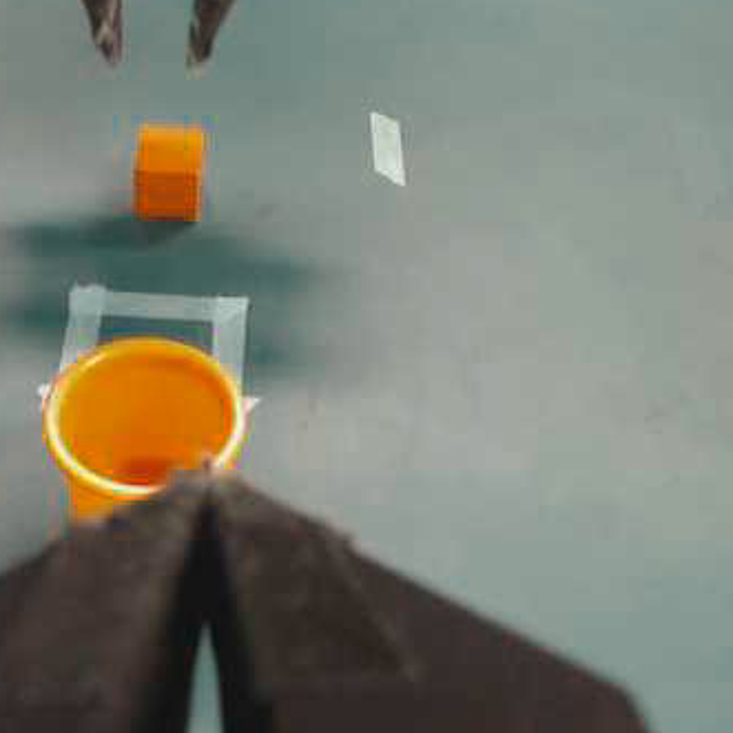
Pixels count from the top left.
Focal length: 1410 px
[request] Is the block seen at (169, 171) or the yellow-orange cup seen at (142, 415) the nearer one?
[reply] yellow-orange cup
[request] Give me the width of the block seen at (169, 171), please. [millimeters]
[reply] 28
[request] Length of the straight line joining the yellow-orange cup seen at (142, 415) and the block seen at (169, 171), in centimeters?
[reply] 14.7
